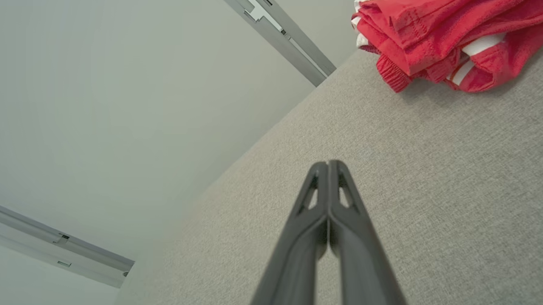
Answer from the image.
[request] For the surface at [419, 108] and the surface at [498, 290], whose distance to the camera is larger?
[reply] The surface at [419, 108]
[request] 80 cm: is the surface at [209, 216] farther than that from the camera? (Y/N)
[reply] N
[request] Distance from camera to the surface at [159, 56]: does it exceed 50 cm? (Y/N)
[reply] Y
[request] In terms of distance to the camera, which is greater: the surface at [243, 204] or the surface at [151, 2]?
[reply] The surface at [151, 2]
